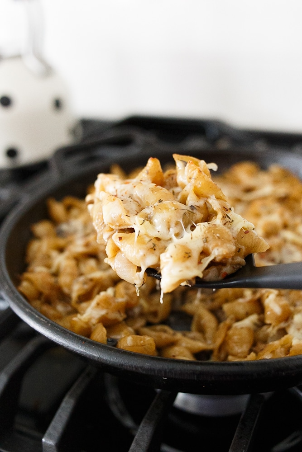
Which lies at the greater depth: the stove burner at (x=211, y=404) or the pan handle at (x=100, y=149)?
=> pan handle
